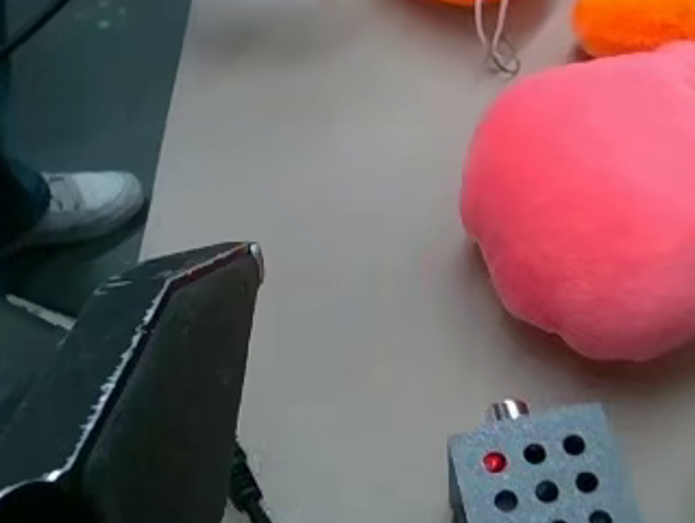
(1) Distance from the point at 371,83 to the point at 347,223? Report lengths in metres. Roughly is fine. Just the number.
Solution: 0.08
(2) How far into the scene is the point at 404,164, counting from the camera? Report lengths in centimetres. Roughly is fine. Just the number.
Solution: 31
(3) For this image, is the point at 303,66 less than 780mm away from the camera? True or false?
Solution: True
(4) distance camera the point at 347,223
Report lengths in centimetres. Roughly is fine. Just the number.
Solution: 29
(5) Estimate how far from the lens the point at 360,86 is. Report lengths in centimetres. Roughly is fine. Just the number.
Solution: 34
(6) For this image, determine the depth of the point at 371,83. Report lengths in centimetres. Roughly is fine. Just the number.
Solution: 34
